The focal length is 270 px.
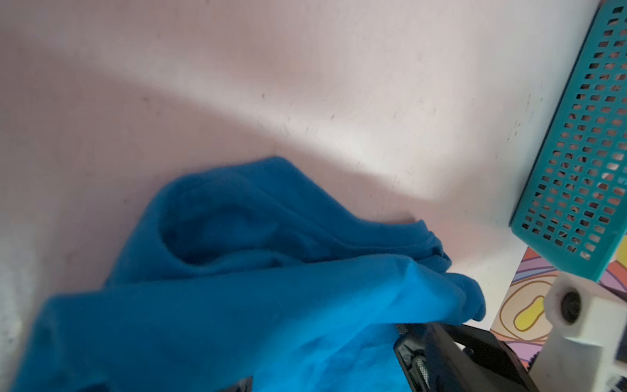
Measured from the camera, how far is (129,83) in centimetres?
8.0

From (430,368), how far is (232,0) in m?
0.127

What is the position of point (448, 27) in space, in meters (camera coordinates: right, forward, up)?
(0.075, 0.138, 0.087)

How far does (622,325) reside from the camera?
134 mm

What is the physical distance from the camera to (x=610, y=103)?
0.821 ft

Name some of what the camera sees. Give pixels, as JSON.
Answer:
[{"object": "turquoise mesh basket", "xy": [616, 122]}]

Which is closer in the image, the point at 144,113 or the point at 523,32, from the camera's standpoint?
the point at 144,113

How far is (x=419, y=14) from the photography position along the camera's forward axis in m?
0.123

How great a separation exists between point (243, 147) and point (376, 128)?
68mm

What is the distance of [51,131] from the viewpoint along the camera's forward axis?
0.076m

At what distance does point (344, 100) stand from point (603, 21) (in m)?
0.361

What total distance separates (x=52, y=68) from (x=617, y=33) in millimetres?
443

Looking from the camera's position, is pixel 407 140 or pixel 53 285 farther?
pixel 407 140

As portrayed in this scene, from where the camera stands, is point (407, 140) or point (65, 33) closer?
point (65, 33)

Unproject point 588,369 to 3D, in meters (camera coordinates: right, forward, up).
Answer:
(0.163, 0.142, -0.096)

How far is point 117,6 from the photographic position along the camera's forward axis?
7.3 centimetres

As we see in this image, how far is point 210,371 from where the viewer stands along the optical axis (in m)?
0.076

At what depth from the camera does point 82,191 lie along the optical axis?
8.5cm
